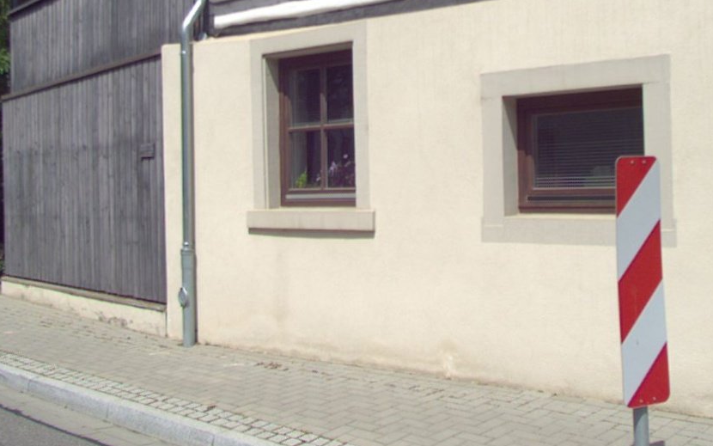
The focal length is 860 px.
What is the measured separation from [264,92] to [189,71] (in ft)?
2.80

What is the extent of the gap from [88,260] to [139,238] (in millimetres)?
1171

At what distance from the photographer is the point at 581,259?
5.12m

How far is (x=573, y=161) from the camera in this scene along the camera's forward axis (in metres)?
5.38

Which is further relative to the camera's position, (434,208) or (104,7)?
(104,7)

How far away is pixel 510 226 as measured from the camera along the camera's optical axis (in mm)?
5412

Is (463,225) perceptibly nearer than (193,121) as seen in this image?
Yes

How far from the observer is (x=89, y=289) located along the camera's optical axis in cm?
895

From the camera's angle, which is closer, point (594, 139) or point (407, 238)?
point (594, 139)

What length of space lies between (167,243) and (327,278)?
1828 mm

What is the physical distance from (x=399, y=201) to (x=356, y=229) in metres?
0.39

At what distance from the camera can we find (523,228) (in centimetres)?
534

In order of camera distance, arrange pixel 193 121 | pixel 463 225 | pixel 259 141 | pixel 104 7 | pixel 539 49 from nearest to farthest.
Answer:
pixel 539 49, pixel 463 225, pixel 259 141, pixel 193 121, pixel 104 7

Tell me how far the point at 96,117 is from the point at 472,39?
4497 mm

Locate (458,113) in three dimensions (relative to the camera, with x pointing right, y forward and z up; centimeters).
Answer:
(67, 561, 70)

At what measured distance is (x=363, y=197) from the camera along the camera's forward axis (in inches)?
242

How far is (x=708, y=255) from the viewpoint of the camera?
4643 mm

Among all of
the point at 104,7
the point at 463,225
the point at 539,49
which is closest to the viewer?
the point at 539,49

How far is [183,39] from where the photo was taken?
7.15 meters

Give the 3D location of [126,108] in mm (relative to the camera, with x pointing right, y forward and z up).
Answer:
(-2207, 8115, 1063)

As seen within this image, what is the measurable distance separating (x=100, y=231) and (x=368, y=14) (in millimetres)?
3851

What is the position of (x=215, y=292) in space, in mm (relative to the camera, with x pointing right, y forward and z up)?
(-1175, 7136, -555)

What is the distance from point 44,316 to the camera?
9644 millimetres
